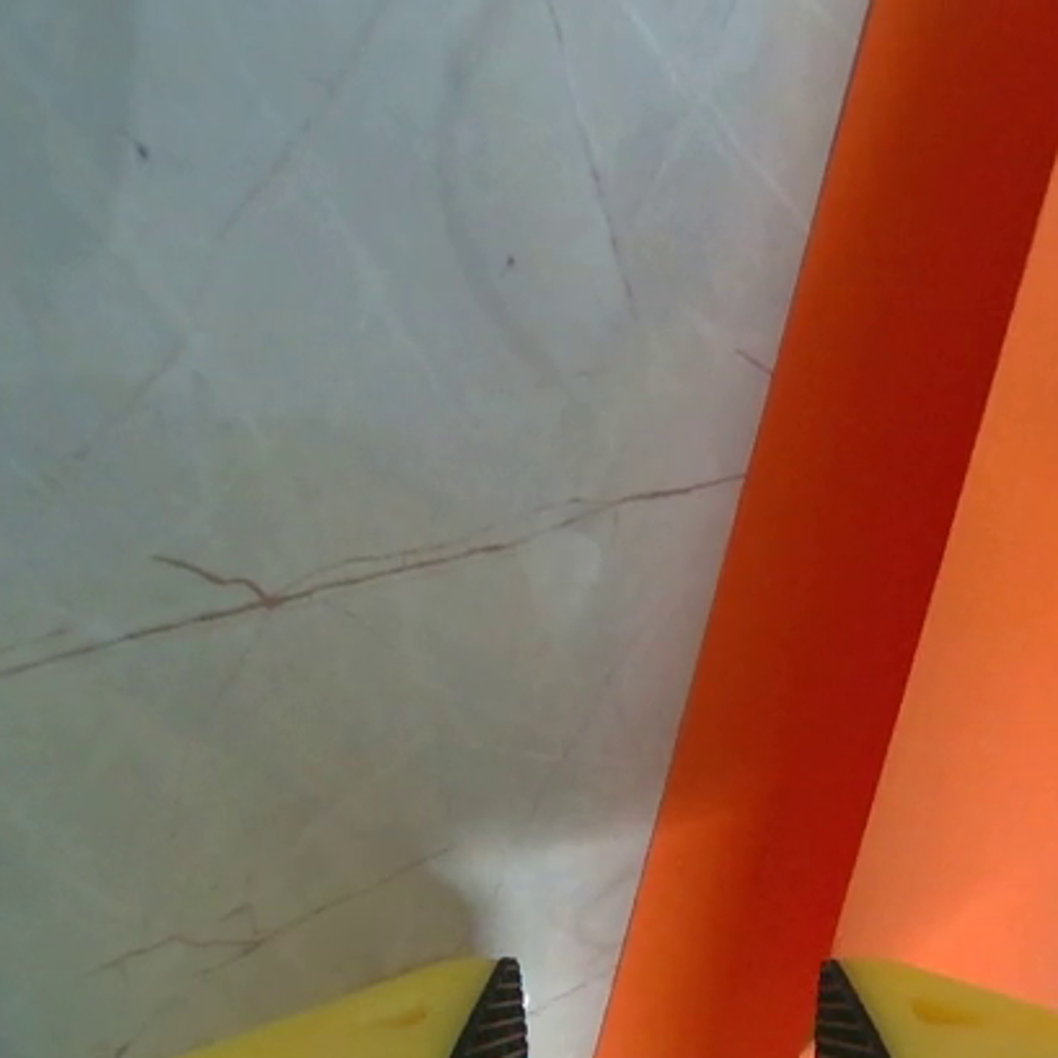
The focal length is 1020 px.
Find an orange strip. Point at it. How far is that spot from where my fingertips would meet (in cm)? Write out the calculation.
Where the fingertips would meet: at (669, 1008), depth ≈ 9.3 cm
Orange strip: at (960, 97), depth ≈ 8.0 cm
Ahead = object depth − fingertip depth = 8.0 − 9.3 = -1.3 cm
Right of the fingertips ≈ 2.3 cm
Down from the fingertips ≈ -7.7 cm
Straight-line distance = √(ahead² + right² + down²) = √((-1.3)² + 2.3² + (-7.7)²) = 8.1 cm
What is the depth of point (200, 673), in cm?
6.9
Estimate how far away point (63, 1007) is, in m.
0.072
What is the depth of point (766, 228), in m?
0.082
